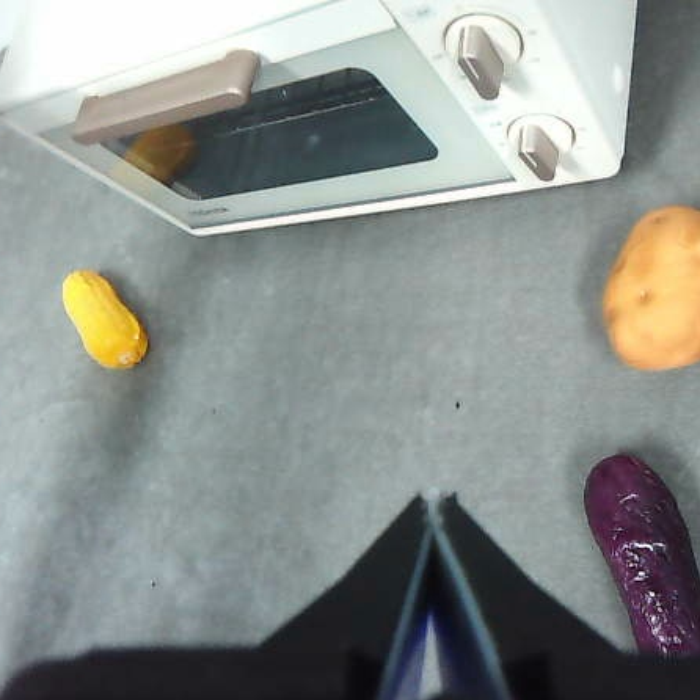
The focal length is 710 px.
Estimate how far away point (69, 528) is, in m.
0.598
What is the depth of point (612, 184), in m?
0.455
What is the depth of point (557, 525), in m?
0.405
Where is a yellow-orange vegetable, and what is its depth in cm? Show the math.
Location: (669, 291)
Edge pixels: (640, 368), (699, 210)
Apparent span = √((699 − 640)² + (368 − 210)²) = 169 px
Real span ≈ 8.9 cm
Distance = focal length × real span ÷ apparent span = 710 × 8.9 ÷ 169 = 37.4 cm
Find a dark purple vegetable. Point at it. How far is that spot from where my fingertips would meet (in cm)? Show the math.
Where the fingertips would meet: at (438, 510), depth ≈ 13.4 cm
Dark purple vegetable: at (634, 518), depth ≈ 34.5 cm
Ahead = object depth − fingertip depth = 34.5 − 13.4 = 21.1 cm
Right of the fingertips ≈ 9.5 cm
Down from the fingertips ≈ 4.4 cm
Straight-line distance = √(ahead² + right² + down²) = √(21.1² + 9.5² + 4.4²) = 23.6 cm
